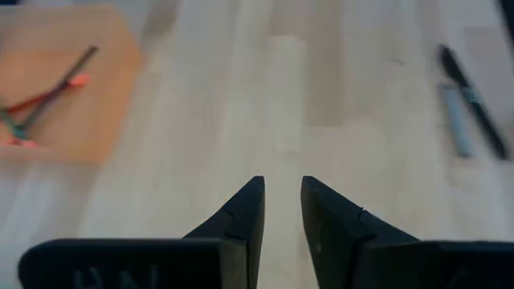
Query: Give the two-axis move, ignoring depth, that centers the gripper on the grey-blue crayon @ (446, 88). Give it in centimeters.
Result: Go 20.0 cm right and 1.9 cm up.
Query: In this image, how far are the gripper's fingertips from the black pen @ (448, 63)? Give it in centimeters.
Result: Estimated at 30.5 cm.
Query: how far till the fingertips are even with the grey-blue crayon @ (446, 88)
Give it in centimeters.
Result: 19.9 cm ahead.
